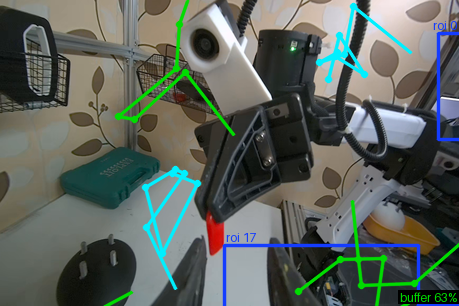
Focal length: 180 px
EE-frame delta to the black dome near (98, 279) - 23cm to the left, 23cm down, 11cm forward
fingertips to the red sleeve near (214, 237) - 2cm
